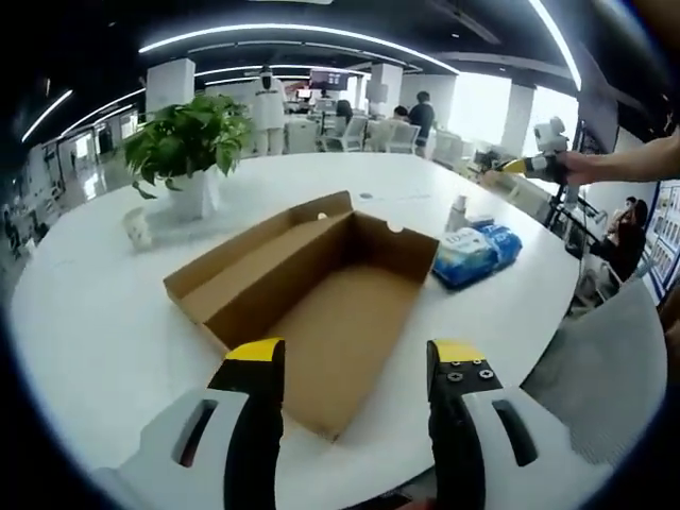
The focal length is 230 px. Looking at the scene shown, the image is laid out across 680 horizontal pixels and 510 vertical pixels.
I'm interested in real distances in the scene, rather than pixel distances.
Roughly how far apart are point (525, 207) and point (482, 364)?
2.66 metres

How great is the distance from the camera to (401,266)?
0.37m

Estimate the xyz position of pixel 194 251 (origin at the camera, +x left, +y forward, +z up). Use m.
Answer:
(0.312, 0.378, -0.010)

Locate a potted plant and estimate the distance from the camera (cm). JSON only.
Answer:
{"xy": [191, 149], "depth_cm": 35.6}

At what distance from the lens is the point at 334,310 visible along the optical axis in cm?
30.9

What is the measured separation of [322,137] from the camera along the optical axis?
9.774ft

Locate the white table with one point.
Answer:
(96, 319)

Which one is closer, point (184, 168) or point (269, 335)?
point (269, 335)

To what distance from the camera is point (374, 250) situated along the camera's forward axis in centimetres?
38.1

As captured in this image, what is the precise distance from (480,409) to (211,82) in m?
7.01

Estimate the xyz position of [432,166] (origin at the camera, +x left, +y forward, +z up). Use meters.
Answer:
(-0.471, 1.156, 0.453)

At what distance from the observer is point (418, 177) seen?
35.49 inches

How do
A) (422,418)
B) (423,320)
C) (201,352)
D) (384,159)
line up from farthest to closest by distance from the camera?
(384,159) → (423,320) → (201,352) → (422,418)

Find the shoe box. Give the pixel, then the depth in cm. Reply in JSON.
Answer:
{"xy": [319, 292], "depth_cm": 33.3}

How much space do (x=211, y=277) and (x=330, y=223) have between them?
21.0 cm

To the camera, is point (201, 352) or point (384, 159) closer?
point (201, 352)

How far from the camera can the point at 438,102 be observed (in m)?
4.80

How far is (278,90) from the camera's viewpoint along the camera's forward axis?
2086mm

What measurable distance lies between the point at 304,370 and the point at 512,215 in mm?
899

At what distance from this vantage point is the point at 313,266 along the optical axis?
32.0cm
